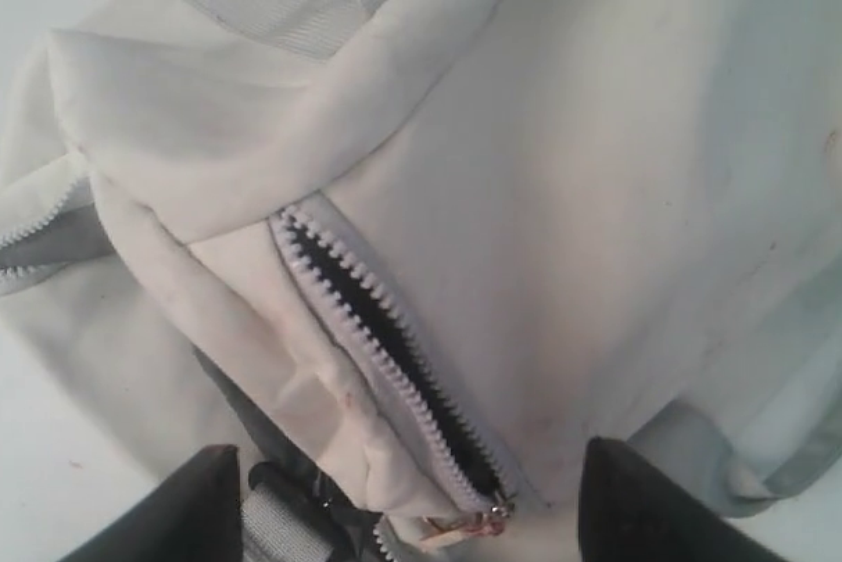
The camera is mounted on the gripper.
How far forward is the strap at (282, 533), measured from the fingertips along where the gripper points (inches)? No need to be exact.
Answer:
4
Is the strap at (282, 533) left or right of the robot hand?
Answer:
left
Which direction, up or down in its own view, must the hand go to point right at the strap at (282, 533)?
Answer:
down
